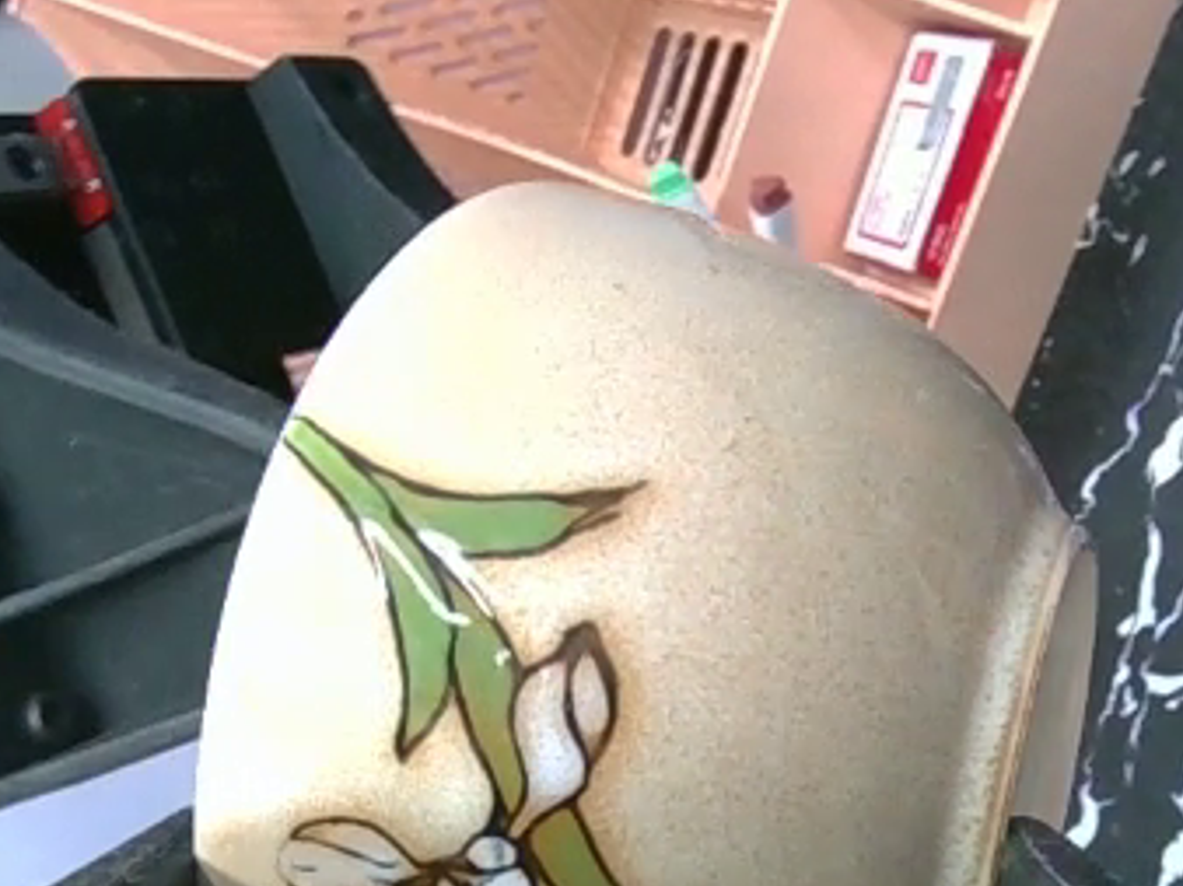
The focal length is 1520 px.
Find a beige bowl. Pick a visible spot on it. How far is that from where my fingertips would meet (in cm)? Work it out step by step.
Where the fingertips would meet: at (601, 850), depth ≈ 14.9 cm
Beige bowl: at (652, 653), depth ≈ 12.5 cm
Forward = object depth − fingertip depth = 12.5 − 14.9 = -2.4 cm
Right of the fingertips ≈ 0.5 cm
Down from the fingertips ≈ -1.9 cm
Straight-line distance = √(forward² + right² + down²) = √((-2.4)² + 0.5² + (-1.9)²) = 3.1 cm
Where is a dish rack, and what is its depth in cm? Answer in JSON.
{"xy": [600, 26], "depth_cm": 67.5}
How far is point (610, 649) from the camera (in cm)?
12.5
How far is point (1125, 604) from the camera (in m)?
0.42
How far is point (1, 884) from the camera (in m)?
0.72
